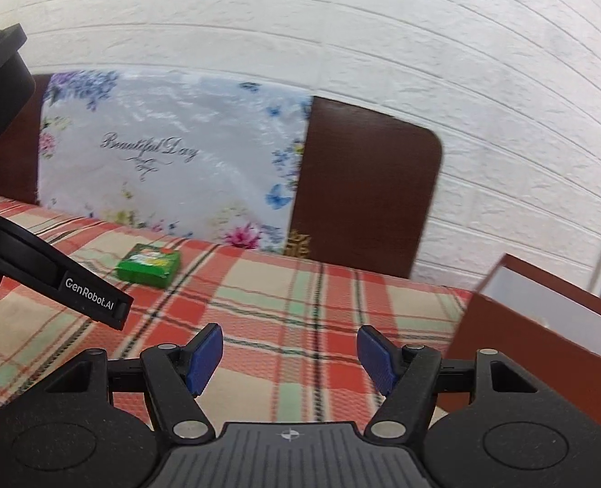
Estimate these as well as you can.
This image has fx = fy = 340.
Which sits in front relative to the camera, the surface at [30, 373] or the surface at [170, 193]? The surface at [30, 373] is nearer the lens.
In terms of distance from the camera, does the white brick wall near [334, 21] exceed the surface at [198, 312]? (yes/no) Yes
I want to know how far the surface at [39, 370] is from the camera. 6.6 inches, roughly.
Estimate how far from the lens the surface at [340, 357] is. The surface at [340, 357] sits about 11.0 inches away.
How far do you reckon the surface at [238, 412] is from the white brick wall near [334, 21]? Around 19.7 inches.
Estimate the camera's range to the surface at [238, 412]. The camera is 7.8 inches from the surface at [238, 412].
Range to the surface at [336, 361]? Its depth is about 10.8 inches.
